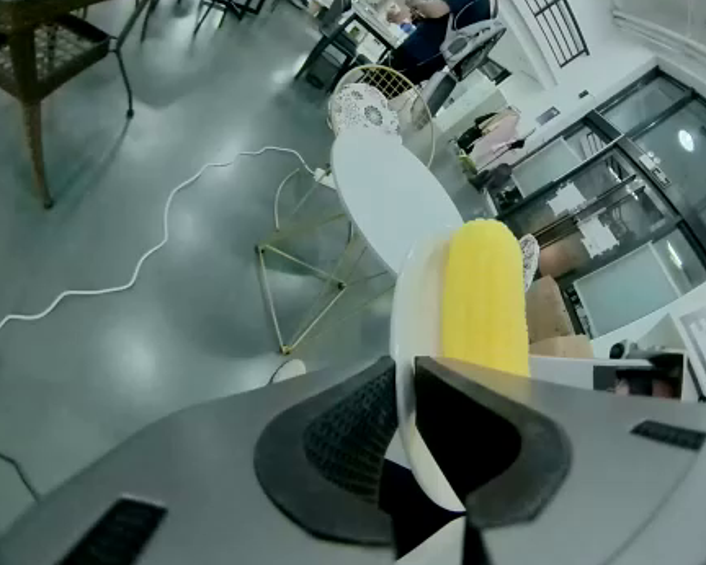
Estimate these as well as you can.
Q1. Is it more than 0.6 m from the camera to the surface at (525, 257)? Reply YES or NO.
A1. YES

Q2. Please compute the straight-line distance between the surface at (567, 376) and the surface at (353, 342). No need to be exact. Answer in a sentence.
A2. The real-world distance between the surface at (567, 376) and the surface at (353, 342) is approximately 1.0 m.

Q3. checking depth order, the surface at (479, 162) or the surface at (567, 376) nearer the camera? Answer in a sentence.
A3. Looking at the surface at (479, 162) and the surface at (567, 376), what sits nearer the lens is the surface at (567, 376).

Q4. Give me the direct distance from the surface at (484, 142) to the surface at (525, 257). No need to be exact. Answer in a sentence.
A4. The straight-line distance between the surface at (484, 142) and the surface at (525, 257) is 4.2 m.

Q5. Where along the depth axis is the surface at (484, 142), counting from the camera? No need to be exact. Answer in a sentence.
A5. In this image, the depth of the surface at (484, 142) is roughly 3.7 m.

